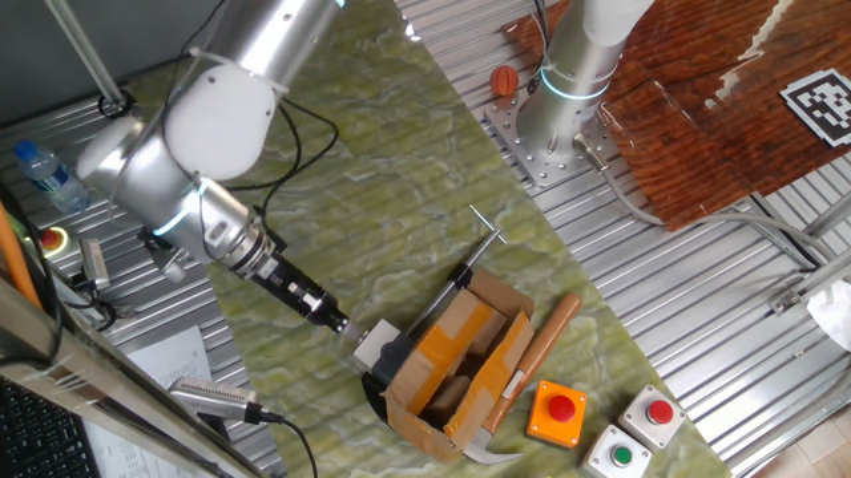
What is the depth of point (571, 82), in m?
1.049
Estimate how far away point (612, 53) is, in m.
0.994
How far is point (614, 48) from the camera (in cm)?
98.4
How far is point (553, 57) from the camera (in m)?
1.040
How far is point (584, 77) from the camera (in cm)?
103.2
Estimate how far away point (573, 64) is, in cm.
101.4
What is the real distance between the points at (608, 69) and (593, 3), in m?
0.169
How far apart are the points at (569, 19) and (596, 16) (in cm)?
6.9
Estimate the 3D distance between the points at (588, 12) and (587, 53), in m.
0.089
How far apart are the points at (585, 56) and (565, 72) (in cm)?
5.2
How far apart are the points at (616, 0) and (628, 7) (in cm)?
3.2
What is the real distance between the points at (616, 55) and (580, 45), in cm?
7.2
